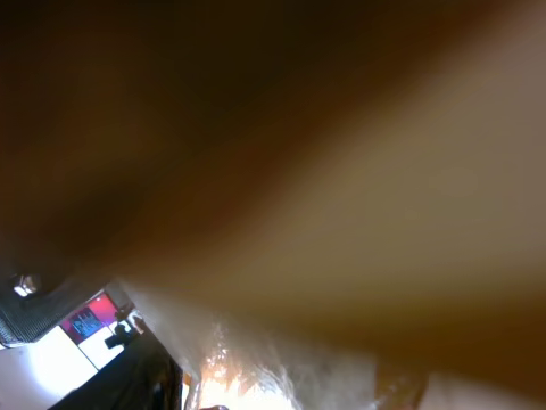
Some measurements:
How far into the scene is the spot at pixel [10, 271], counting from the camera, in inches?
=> About 4.4 inches.
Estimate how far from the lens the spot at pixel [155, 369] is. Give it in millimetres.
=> About 76 millimetres.
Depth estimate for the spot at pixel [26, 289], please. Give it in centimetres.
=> About 11.4 centimetres.
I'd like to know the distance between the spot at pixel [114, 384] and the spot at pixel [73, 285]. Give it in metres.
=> About 0.068 metres.
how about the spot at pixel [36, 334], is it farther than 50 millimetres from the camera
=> Yes.
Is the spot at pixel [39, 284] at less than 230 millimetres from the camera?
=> Yes.
